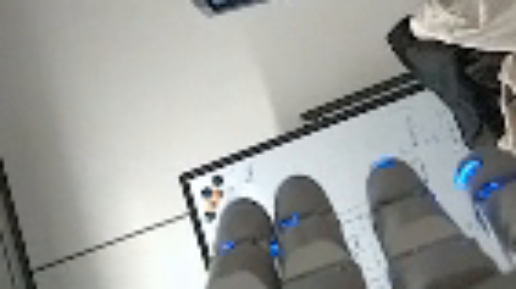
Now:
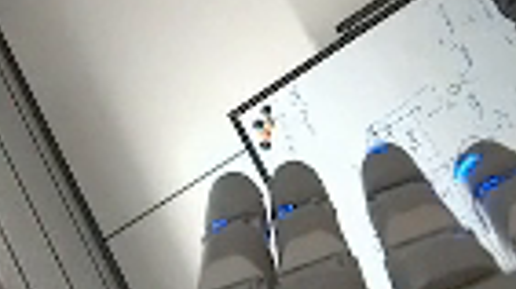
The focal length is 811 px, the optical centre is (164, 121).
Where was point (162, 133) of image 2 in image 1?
[111, 180]
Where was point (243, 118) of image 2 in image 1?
[193, 184]
